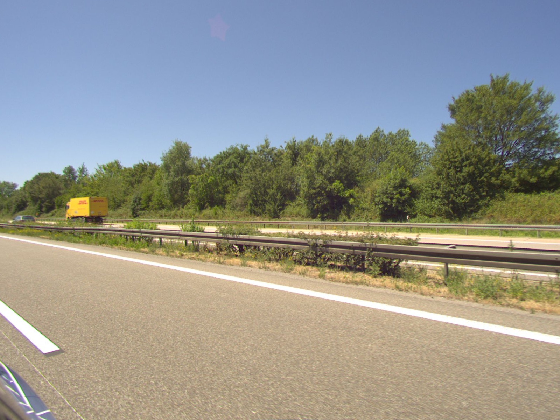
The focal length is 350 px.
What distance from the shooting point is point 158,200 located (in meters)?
60.4

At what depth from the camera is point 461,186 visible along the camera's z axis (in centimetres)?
2769

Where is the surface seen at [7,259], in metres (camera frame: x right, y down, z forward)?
(-9.21, 1.62, 12.14)

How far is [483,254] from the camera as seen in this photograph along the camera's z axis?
6.41m

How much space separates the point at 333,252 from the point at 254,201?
120 ft

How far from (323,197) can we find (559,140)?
2166cm

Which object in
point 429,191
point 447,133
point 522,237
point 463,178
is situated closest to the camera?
point 522,237

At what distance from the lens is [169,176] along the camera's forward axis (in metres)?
58.3

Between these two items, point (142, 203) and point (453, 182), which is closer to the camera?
point (453, 182)

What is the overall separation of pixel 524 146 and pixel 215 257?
29.8m

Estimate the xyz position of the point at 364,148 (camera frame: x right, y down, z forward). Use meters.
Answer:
(10.36, -7.26, 42.30)

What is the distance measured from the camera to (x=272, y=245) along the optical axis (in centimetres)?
1027

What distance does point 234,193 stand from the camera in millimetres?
51328

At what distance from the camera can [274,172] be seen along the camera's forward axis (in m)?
43.8

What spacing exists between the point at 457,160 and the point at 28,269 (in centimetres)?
2860

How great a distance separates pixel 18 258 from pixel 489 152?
30.7 m

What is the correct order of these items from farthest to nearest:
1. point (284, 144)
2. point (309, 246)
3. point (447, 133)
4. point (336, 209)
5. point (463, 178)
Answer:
1. point (284, 144)
2. point (336, 209)
3. point (447, 133)
4. point (463, 178)
5. point (309, 246)

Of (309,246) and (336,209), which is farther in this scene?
(336,209)

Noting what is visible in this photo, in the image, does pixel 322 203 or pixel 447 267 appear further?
pixel 322 203

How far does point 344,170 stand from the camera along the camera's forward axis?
36.5 meters

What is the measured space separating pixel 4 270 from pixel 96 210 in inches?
1701

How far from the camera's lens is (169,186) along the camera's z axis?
58220 millimetres

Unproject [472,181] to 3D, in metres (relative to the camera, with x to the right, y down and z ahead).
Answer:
(15.46, -2.22, 27.57)
